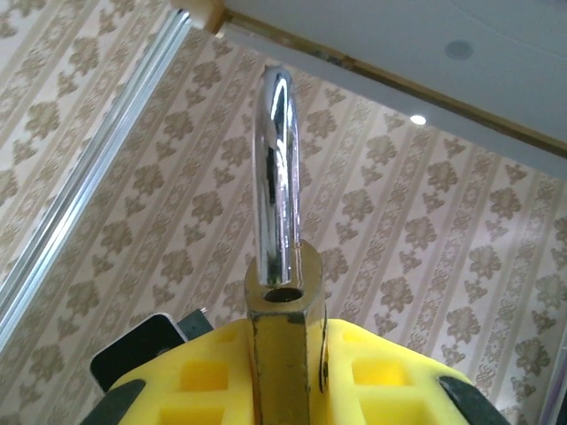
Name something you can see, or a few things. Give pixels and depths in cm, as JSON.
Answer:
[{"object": "shackle", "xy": [276, 168], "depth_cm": 6.3}, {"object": "padlock", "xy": [285, 350], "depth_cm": 6.2}]

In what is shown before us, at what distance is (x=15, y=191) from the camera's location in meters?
0.593

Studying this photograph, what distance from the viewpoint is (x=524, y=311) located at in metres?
0.681

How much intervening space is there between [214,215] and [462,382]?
0.681 metres

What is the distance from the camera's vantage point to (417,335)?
26.47 inches

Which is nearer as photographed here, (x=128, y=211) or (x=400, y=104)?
(x=128, y=211)

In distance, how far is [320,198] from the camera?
72.5 centimetres

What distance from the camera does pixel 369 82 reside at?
7.734ft

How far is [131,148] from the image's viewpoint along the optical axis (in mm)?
744

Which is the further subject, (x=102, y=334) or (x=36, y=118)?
(x=102, y=334)

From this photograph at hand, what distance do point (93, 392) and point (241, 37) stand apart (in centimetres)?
235.1

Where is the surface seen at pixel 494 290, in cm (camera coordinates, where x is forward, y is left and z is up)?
(68.8, -41.9, -15.7)

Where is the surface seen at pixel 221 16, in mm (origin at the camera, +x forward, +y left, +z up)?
(2411, 455, 1386)

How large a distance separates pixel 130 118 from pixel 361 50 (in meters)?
1.877

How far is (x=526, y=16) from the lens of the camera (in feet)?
5.109

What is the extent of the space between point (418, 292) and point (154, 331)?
2.031ft

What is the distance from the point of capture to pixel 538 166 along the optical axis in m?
2.249
